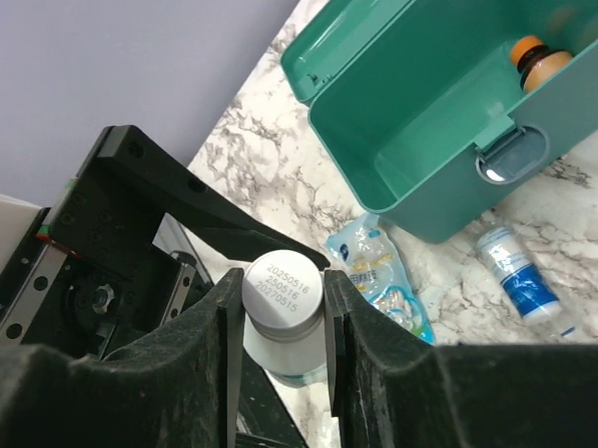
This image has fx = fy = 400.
how far away is the point at <126, 352> from the point at <72, 84>
In centimetres, please. Answer in JSON.
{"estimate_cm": 66.4}

how far away is the point at <341, 256> from the point at <395, 234>
In centimetres, please. Answer in JSON.
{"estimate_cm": 6.5}

how far away is the point at <595, 237> from the point at <66, 174>
In centimetres, please. Answer in JSON.
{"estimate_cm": 74.6}

Which one is farther, camera-wise: the point at <66, 174> or the point at <126, 352>? Answer in JSON.
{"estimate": "point at <66, 174>"}

